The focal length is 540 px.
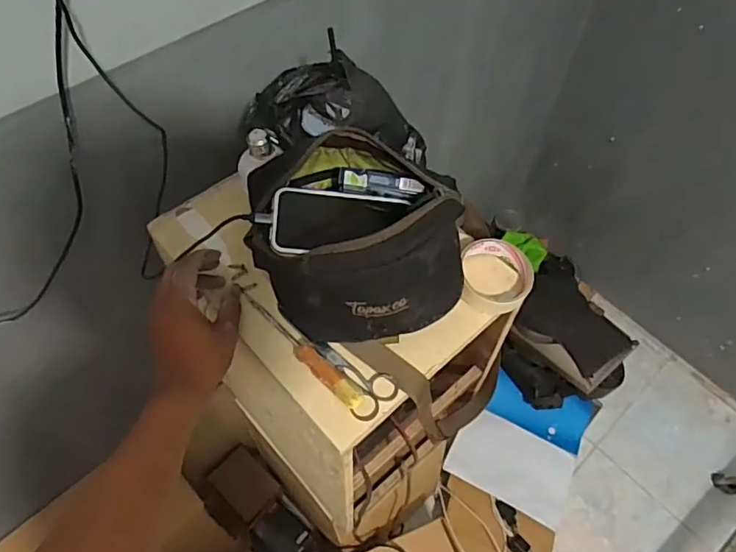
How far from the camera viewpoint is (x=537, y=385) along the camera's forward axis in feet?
4.64

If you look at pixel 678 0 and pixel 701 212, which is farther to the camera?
pixel 701 212

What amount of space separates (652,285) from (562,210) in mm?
332

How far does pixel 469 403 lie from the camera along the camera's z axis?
823 mm

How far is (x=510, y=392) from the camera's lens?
4.738ft

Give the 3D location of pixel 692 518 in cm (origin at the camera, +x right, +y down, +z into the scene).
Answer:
(83.4, 62.4, 138.9)

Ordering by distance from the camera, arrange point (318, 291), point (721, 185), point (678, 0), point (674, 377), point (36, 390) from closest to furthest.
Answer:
point (318, 291) < point (36, 390) < point (678, 0) < point (721, 185) < point (674, 377)

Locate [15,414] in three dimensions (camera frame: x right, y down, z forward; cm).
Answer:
(-54.1, 21.2, 82.1)

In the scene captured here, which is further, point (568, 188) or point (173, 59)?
point (568, 188)

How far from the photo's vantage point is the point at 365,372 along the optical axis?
1.787ft

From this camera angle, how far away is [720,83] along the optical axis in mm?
1139

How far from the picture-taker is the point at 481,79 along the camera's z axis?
3.612 feet

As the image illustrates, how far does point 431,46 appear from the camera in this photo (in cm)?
93.3

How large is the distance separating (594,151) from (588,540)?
3.295 feet

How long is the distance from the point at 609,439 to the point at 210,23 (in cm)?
144.5

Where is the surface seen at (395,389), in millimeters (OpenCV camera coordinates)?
(28, 113, 536)

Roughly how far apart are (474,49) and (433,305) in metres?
0.67

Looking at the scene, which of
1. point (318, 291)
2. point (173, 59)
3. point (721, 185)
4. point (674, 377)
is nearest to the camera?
point (318, 291)

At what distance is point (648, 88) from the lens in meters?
1.27

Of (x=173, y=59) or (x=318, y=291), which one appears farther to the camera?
(x=173, y=59)

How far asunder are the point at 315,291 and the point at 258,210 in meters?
0.10

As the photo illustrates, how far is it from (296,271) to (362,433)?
0.17 meters

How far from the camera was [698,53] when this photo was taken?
1149 millimetres
